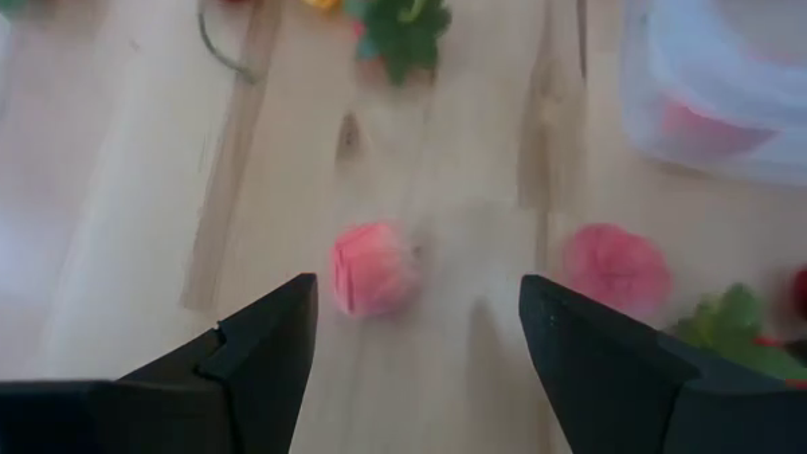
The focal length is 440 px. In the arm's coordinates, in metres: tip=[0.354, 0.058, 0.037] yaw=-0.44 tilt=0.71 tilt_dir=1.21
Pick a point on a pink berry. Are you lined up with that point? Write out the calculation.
Pink berry: pixel (376, 269)
Going straight down, the gripper lands at: (419, 312)
Gap right in the image: about -0.012 m
Gap up in the image: about 0.009 m
Image right, in the arm's axes = (cos(yaw), sin(yaw)) = (cos(-0.44), sin(-0.44)) = (0.905, -0.426)
Image up, in the arm's axes = (-sin(yaw), cos(yaw)) = (0.426, 0.905)
Move = gap right * image right + gap up * image up = -0.012 * (0.905, -0.426) + 0.009 * (0.426, 0.905) = (-0.007, 0.013) m
Target = tip + move = (0.354, 0.058) + (-0.007, 0.013) = (0.347, 0.071) m
Length of the move = sqrt((-0.007)^2 + 0.013^2) = 0.015 m
Lined up (within 0.02 m)? 0.015 < 0.02, so yes
